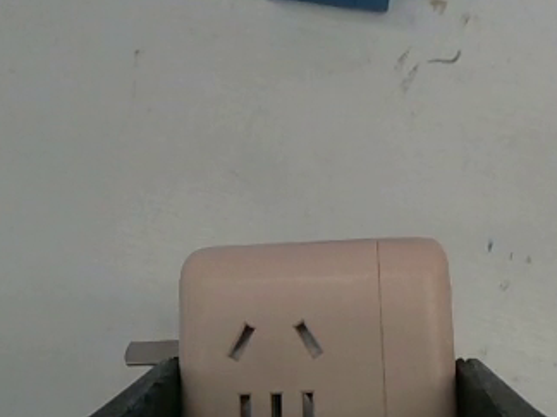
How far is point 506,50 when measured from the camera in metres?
0.312

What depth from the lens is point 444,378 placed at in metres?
0.125

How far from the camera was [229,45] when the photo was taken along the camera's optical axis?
0.322m

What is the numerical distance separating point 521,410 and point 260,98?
232 millimetres

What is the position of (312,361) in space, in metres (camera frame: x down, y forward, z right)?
(0.029, 0.127, 0.006)

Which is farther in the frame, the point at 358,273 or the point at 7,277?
the point at 7,277

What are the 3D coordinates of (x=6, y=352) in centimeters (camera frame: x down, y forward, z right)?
(6.2, 29.7, -11.5)

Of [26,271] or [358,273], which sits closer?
[358,273]

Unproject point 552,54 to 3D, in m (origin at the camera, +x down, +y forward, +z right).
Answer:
(-0.074, 0.310, 0.130)

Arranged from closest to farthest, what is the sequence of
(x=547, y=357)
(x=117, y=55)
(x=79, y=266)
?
(x=547, y=357) → (x=79, y=266) → (x=117, y=55)

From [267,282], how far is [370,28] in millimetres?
219

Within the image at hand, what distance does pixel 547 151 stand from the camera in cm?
30.0

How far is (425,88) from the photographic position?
12.24 inches

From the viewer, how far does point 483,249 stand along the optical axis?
0.957 ft

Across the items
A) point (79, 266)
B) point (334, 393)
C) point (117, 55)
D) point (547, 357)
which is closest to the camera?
point (334, 393)

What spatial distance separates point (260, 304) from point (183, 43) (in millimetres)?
220

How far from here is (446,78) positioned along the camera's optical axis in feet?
1.021

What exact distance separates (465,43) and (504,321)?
0.433 feet

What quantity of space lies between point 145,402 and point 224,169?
19.6 cm

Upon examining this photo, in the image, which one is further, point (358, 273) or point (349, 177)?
point (349, 177)

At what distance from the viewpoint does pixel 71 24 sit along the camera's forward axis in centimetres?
33.0

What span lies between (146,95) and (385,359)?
224 mm

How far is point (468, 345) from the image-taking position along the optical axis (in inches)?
11.13
